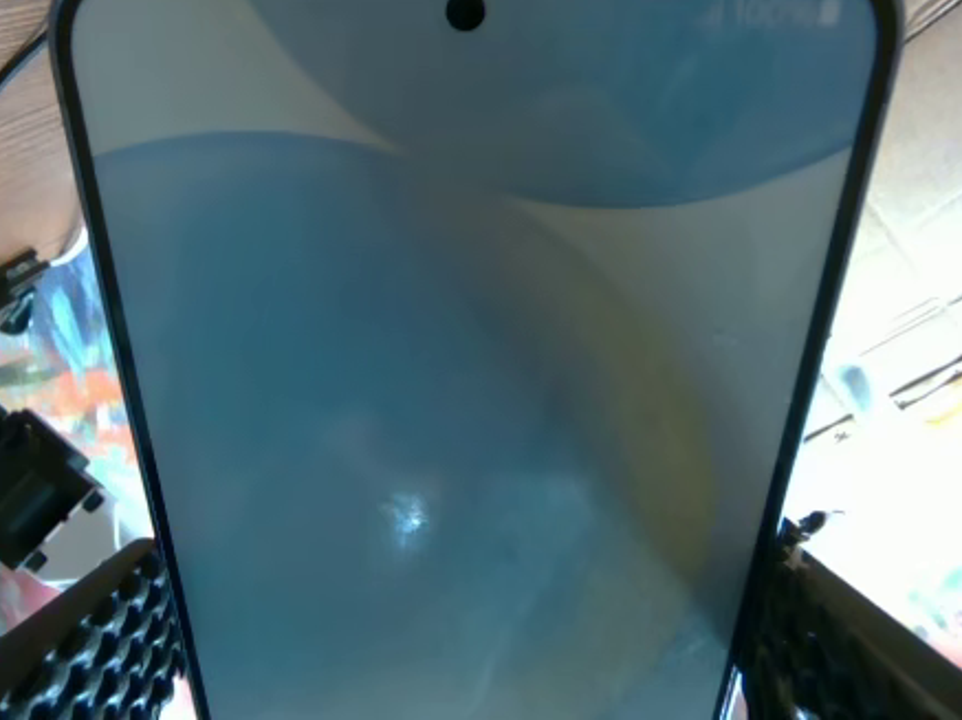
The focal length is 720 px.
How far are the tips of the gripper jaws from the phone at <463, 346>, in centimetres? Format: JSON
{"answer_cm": 3.8}

